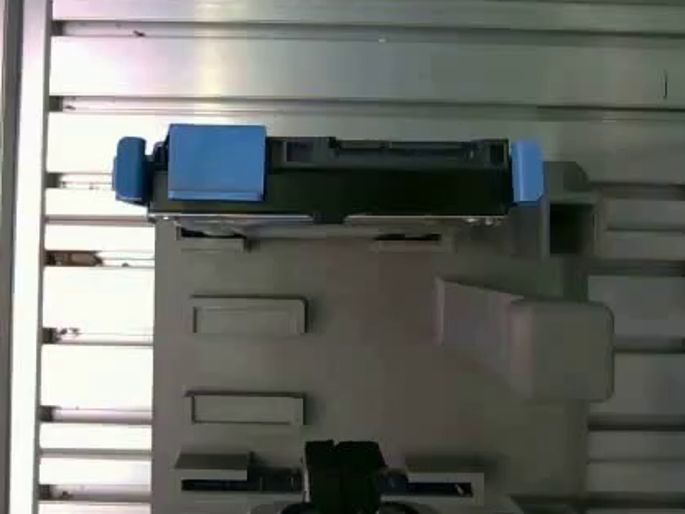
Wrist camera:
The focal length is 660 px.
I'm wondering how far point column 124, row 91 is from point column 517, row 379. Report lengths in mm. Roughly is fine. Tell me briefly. approx 241 mm
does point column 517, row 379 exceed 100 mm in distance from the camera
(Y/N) Y.
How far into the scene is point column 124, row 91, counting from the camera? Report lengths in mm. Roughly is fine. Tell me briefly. Maybe 326 mm.
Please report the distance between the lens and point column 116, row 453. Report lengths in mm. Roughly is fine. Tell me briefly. Maybe 332 mm.
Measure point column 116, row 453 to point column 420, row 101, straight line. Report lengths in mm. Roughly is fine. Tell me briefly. Around 239 mm, point to point.
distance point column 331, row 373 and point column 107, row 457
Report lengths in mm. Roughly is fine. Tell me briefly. Close to 123 mm.
